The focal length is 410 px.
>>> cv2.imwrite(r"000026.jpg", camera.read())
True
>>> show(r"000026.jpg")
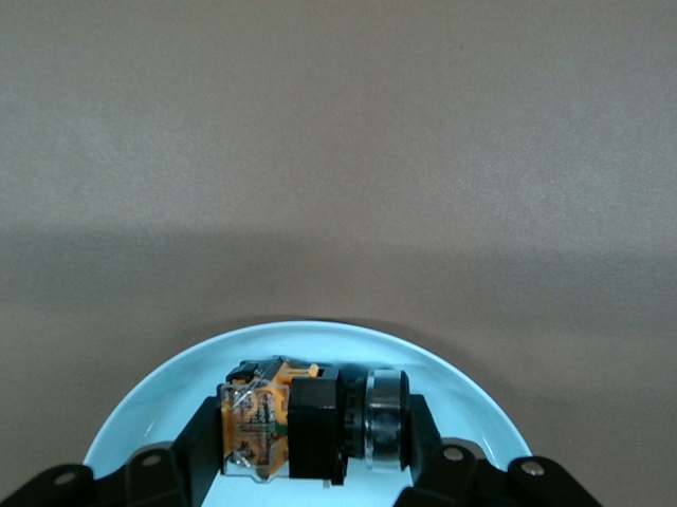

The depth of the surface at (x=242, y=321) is 16.7 centimeters.
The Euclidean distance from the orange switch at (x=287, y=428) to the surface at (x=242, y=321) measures 4.8 centimeters.
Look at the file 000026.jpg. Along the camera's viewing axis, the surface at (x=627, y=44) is 15.3 centimeters out.
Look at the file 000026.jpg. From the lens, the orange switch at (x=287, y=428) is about 14.0 centimeters away.
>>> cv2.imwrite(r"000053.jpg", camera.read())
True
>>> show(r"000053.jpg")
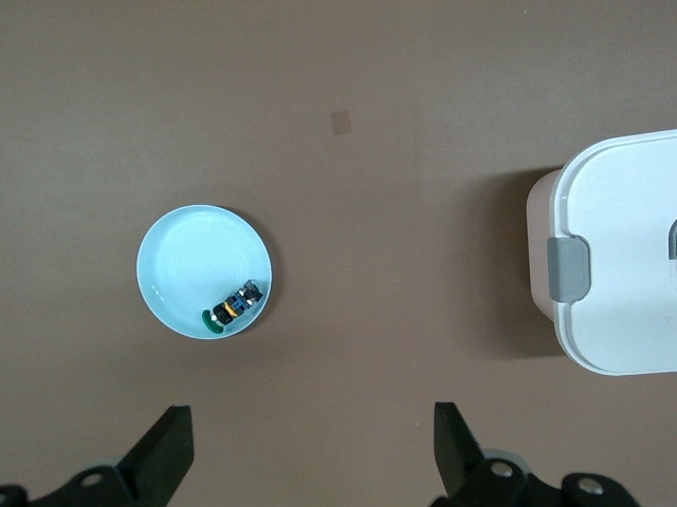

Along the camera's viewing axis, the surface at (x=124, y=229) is 56.5 centimeters out.
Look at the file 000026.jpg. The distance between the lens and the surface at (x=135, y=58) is 16.0 centimeters.
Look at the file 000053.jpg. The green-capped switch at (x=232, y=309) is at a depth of 53.3 centimeters.
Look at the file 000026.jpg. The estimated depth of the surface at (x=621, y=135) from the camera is 15.6 centimeters.
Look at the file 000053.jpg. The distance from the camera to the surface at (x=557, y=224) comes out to 39.2 centimeters.
